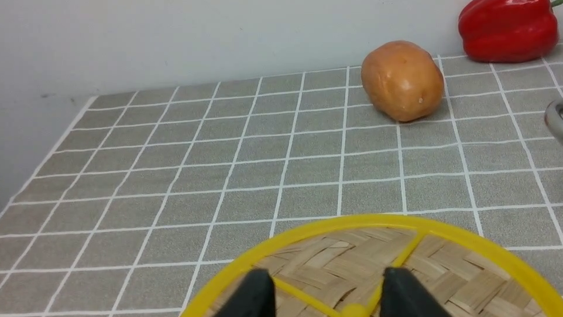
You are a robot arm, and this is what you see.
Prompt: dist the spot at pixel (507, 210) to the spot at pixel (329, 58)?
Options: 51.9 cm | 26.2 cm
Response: 26.2 cm

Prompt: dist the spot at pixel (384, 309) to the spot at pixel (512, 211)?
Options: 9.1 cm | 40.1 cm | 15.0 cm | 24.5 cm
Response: 24.5 cm

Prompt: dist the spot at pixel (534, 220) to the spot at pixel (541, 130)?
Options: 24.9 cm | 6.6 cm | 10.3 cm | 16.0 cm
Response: 10.3 cm

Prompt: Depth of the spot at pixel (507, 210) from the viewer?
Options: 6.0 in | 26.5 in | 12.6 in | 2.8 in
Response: 12.6 in

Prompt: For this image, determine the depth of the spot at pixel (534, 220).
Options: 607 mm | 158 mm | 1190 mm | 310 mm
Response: 310 mm

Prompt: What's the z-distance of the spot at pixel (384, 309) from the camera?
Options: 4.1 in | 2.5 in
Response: 4.1 in

